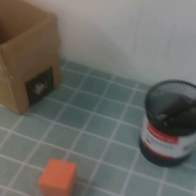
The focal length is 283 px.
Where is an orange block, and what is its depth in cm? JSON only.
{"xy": [58, 178], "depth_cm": 36.4}
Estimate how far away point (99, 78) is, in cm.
55.3
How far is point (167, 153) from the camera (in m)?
0.398
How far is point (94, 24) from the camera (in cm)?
52.3
